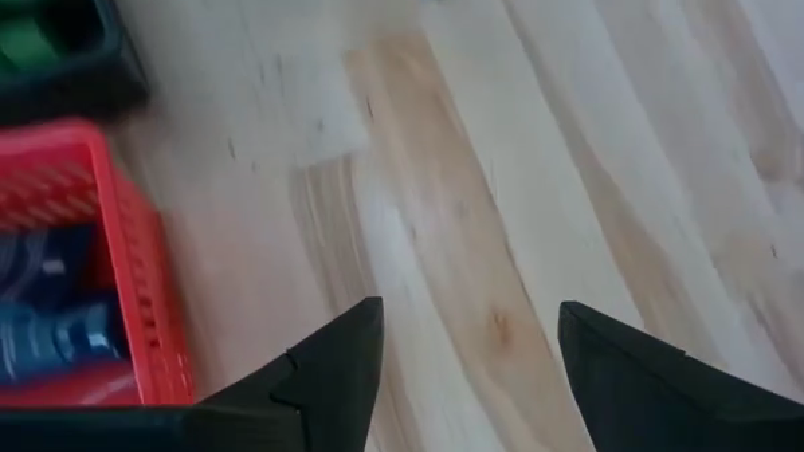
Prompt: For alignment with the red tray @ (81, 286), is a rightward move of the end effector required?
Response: Nope.

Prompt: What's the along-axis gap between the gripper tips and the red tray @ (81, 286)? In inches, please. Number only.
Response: 2.2

